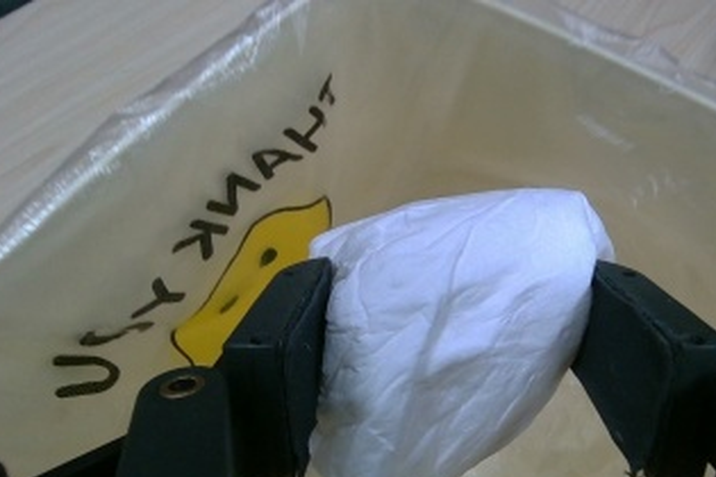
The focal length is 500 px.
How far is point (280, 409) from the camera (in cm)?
7.3
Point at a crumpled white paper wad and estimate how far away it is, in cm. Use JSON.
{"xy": [455, 341], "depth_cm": 8.7}
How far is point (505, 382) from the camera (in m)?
0.090
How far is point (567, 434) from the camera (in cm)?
21.8
